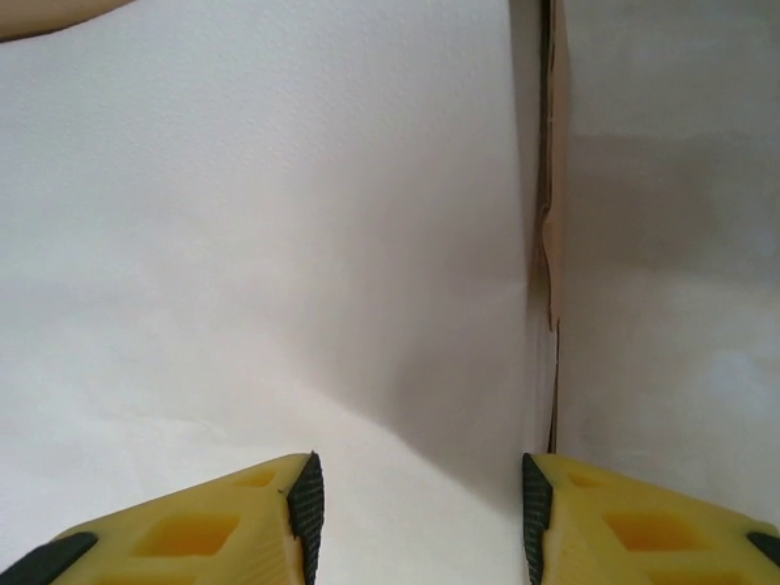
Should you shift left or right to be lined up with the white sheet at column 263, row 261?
Left.

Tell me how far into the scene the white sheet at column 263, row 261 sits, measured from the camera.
~16.3 centimeters.

